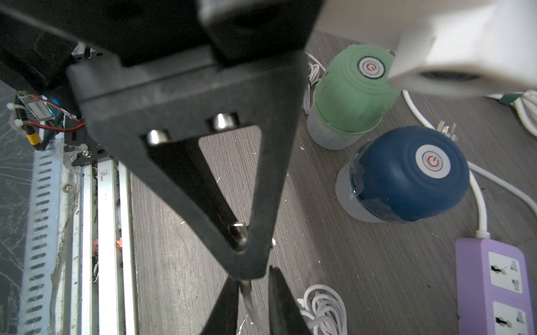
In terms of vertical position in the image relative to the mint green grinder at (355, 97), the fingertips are further down.
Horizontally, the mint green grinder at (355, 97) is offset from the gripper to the right.
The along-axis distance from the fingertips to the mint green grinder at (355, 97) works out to 5.7 in.
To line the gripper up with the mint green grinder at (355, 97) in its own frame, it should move 3.9 in to the right and 2.5 in up.
